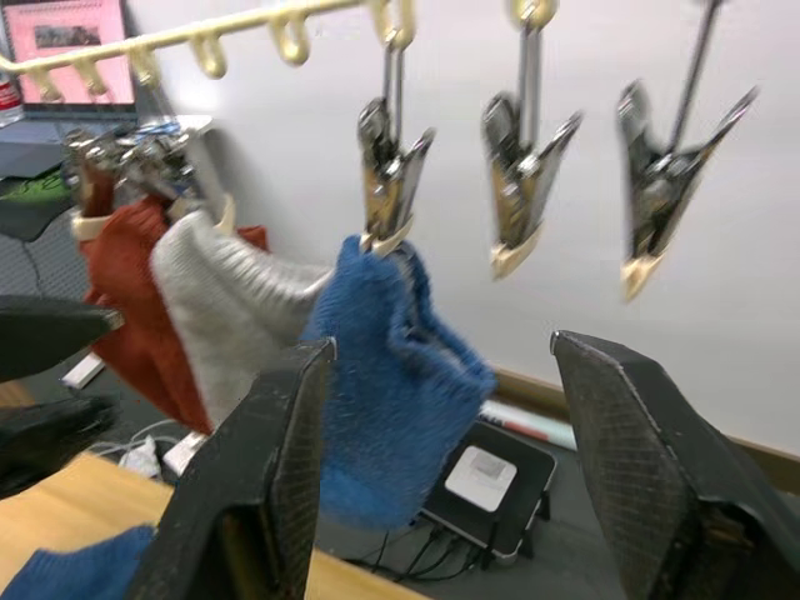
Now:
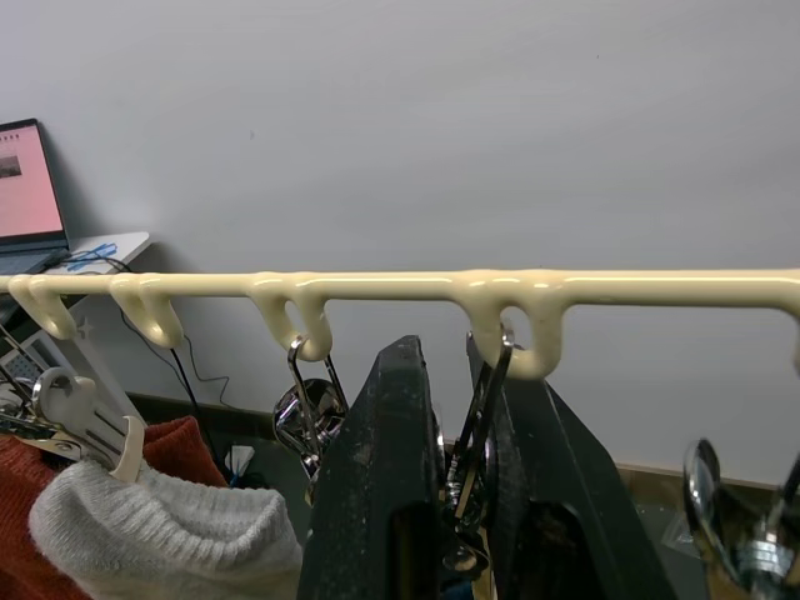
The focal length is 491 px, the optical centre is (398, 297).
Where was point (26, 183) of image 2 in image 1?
hidden
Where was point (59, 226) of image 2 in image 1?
[130, 99]
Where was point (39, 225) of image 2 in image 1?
[112, 96]
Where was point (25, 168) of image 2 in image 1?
[105, 38]
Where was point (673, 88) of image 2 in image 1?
[746, 31]
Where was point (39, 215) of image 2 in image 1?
[113, 86]
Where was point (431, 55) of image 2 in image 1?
out of view
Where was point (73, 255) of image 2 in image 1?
[141, 129]
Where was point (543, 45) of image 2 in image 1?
out of view
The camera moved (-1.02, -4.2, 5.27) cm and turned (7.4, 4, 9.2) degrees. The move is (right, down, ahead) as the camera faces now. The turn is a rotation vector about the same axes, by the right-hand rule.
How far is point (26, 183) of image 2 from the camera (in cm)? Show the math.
Match in image 1: hidden, so can't triangulate
Depth ≈ 95.0 cm
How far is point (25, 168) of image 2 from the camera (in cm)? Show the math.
Match in image 1: (105, 38)
Lens distortion: small
Corrected for the turn = (105, 38) rotated by (-7.4, -4, -9.2) degrees = (40, 155)
Parallax in x = 40 − 25 = 15 px
Pixels from centre = 40 − 398 = -358 px
Depth = (focal length × move right − pixels from centre × move ahead) / parallax = (491 × (-1.02) − (-358) × 5.27) / 15 = (-500.82 − (-1886.66)) / 15 = 1385.84 / 15 = 92.4 cm
